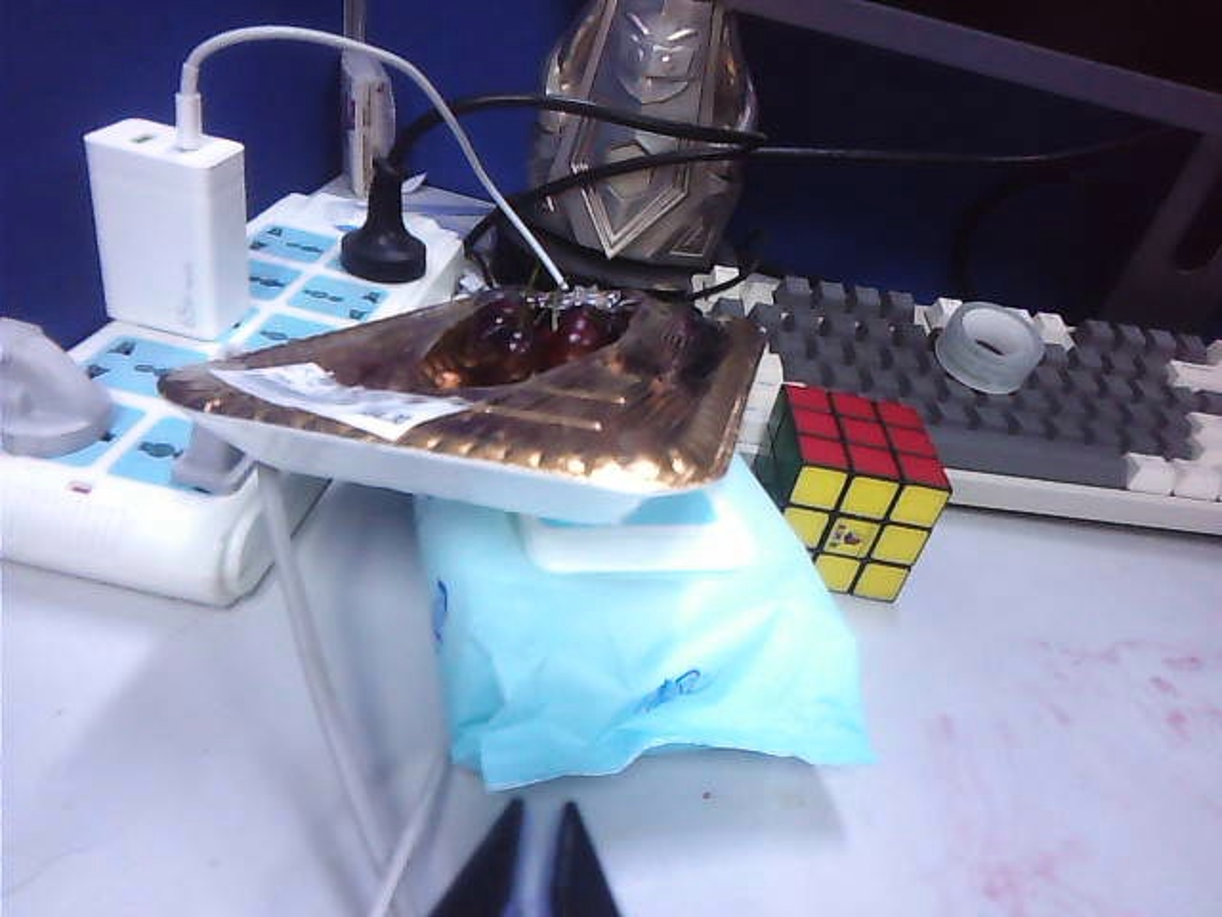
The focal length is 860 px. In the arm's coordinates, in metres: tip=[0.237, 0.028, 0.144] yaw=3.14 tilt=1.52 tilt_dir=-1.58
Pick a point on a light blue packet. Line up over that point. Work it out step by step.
Light blue packet: pixel (640, 660)
Going straight down, the gripper lands: below the picture
Offset right in the picture ≈ 0.026 m
Offset up in the picture ≈ 0.106 m
Picture right, in the arm's axes = (cos(yaw), sin(yaw)) = (cos(3.14), sin(3.14)) = (-1.000, 0.002)
Picture up, in the arm's axes = (-sin(yaw), cos(yaw)) = (-0.002, -1.000)
Move = offset right × picture right + offset up × picture up = 0.026 × (-1.000, 0.002) + 0.106 × (-0.002, -1.000) = (-0.026, -0.106) m
Goal = tip + move = (0.237, 0.028) + (-0.026, -0.106) = (0.211, -0.078) m
Length of the move = √((-0.026)² + (-0.106)²) = 0.109 m
Already lined up (within 0.02 m)? 0.109 ≥ 0.02, so no
